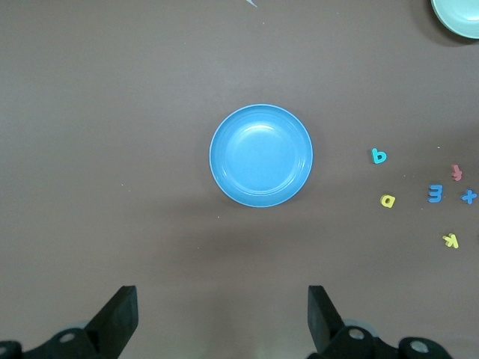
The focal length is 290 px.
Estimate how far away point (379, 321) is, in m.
0.643
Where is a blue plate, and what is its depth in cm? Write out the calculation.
Location: (261, 155)
Endpoints: (209, 155), (313, 155)
Span in pixels = 313 − 209 = 104 px
Physical span ≈ 19.8 cm
Depth = focal length × physical span ÷ span in pixels = 290 × 19.8 ÷ 104 = 55.2 cm
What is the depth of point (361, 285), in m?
0.628
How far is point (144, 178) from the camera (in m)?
0.582
